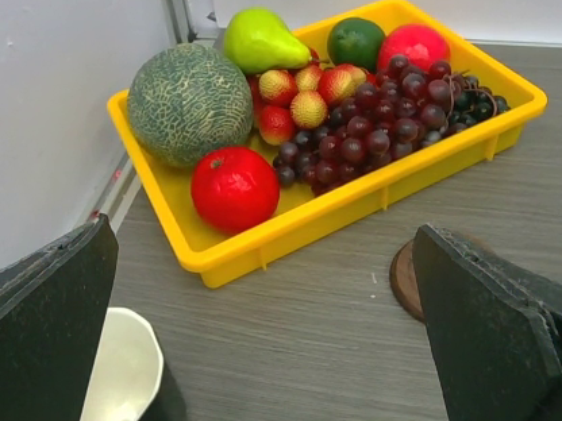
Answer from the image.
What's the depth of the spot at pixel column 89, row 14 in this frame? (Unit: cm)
54.2 cm
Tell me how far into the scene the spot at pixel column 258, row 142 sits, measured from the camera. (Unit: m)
0.542 m
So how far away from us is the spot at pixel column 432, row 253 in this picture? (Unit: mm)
134 mm
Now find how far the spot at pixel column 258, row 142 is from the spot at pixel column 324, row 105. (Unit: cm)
8.6 cm
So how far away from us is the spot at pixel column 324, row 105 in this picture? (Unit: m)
0.492 m
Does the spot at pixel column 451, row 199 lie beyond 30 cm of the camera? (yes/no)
yes
